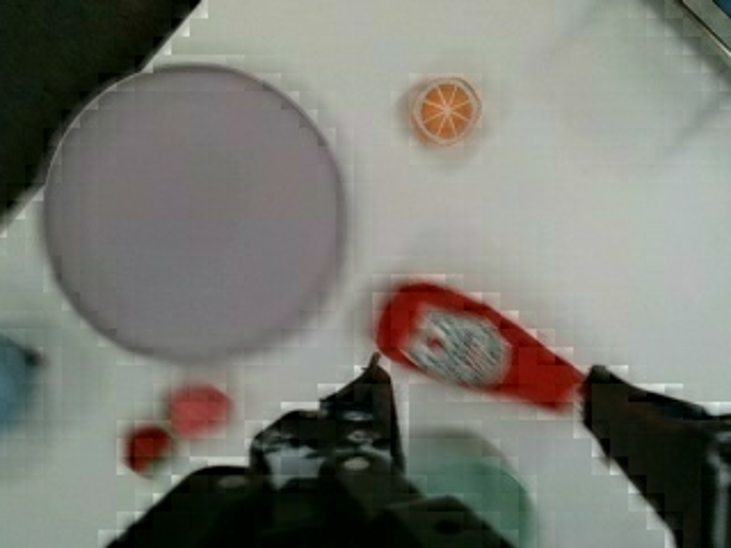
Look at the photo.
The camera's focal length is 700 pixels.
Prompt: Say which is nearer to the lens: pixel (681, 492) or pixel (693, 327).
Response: Closer: pixel (681, 492)

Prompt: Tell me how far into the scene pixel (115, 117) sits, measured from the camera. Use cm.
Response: That's 55 cm.

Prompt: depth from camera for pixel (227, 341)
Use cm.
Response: Somewhere near 57 cm.

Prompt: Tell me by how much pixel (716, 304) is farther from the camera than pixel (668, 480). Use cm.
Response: By about 45 cm.

